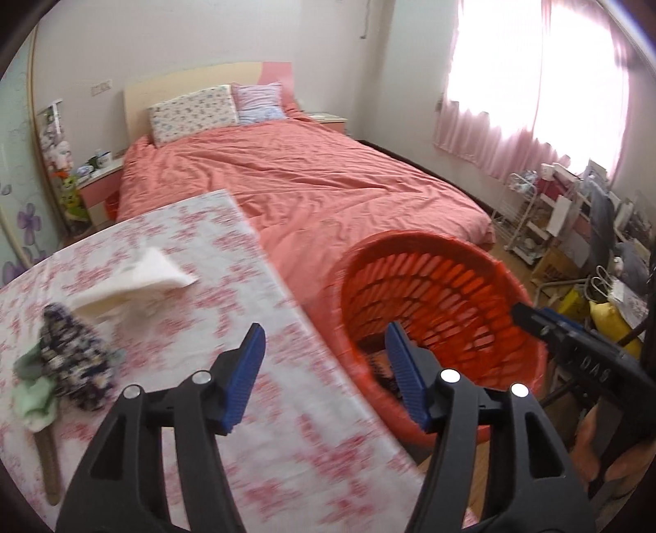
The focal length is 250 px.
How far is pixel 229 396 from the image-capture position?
0.068 meters

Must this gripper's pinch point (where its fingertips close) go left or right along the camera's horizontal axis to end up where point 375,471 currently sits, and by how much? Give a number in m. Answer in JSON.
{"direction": "right", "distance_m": 0.032}

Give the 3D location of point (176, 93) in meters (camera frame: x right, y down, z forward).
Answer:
(-1.141, -1.324, 1.314)

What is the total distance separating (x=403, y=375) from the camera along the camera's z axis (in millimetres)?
87

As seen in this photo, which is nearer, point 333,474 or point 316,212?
point 333,474

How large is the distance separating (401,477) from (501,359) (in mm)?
243

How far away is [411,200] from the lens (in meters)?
0.909

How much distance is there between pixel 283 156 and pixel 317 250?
0.781 m

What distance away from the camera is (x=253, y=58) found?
154.4 cm

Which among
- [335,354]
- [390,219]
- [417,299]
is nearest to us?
[335,354]

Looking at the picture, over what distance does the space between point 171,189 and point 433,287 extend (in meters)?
0.990

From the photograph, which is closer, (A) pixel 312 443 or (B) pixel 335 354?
(A) pixel 312 443

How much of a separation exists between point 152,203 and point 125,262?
746 mm

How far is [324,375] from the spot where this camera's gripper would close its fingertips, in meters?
0.060

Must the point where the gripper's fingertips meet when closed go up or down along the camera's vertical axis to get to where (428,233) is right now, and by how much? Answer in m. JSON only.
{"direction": "up", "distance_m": 0.082}

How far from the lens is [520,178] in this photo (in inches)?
53.38

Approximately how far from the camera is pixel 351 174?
104.2 centimetres

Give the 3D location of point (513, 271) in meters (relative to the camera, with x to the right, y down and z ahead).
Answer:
(1.334, 0.023, 1.437)

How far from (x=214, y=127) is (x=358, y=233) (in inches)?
60.38

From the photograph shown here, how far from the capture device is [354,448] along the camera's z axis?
0.134 m

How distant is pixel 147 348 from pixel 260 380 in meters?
0.104

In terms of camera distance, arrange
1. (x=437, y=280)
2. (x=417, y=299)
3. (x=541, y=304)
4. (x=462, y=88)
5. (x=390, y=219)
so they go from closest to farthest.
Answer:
1. (x=437, y=280)
2. (x=417, y=299)
3. (x=390, y=219)
4. (x=541, y=304)
5. (x=462, y=88)

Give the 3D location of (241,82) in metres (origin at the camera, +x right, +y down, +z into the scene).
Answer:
(-0.698, -1.526, 1.569)

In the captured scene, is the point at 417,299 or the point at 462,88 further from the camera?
the point at 462,88

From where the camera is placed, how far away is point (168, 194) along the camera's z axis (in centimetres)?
81.3

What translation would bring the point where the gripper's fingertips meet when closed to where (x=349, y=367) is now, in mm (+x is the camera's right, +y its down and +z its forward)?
(18, 43, 55)

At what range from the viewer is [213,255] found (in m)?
0.253
